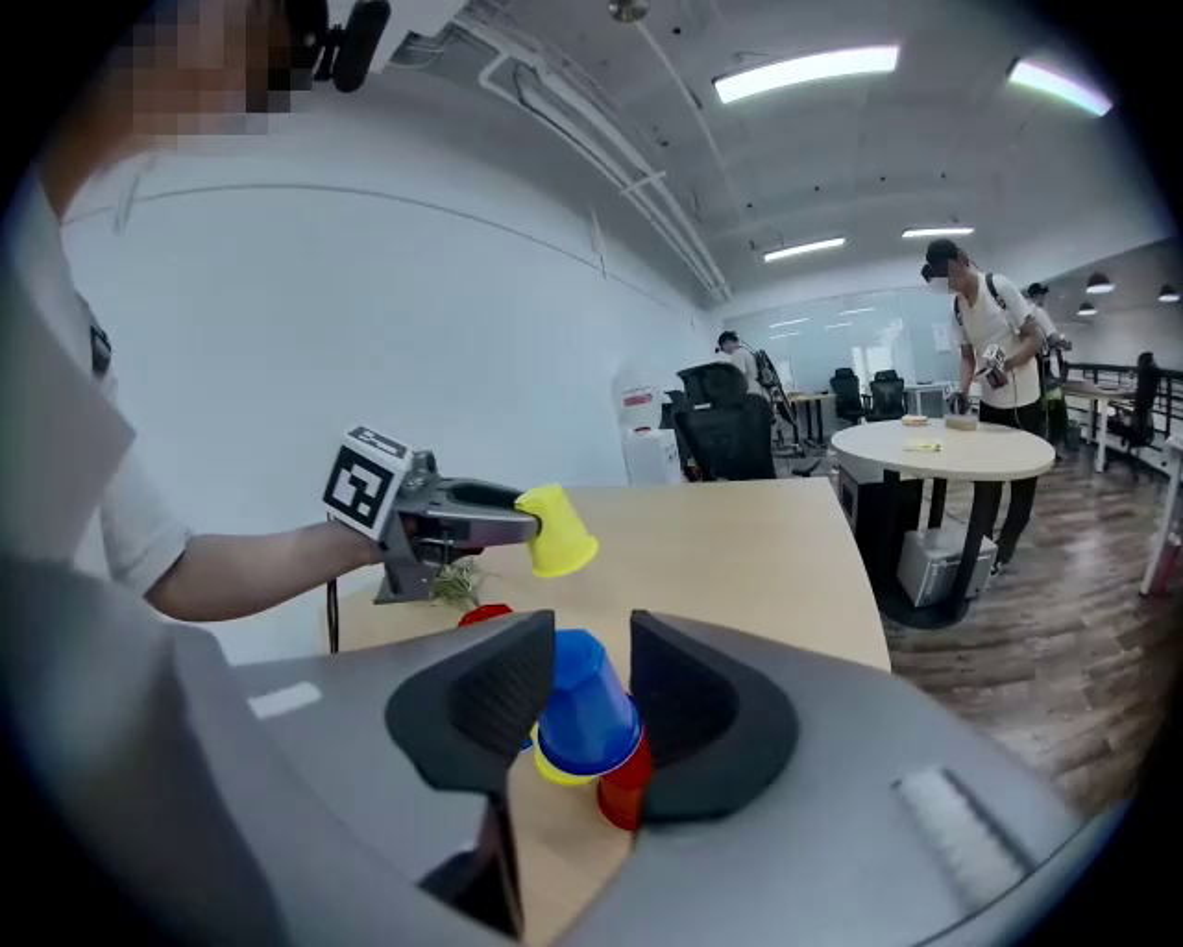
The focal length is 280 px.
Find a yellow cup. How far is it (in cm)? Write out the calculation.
Pixel: (564, 548)
Edge pixels: (546, 484), (569, 572)
Span in the image = sqrt((569 - 546)^2 + (572 - 484)^2) = 91 px
Actual span: about 8.7 cm
Depth = focal length * actual span / span in the image = 280 * 8.7 / 91 = 26.8 cm
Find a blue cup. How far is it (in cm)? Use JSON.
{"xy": [588, 725], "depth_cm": 13.2}
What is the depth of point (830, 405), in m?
3.756
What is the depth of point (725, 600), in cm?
35.5
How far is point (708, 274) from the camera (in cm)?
329.8
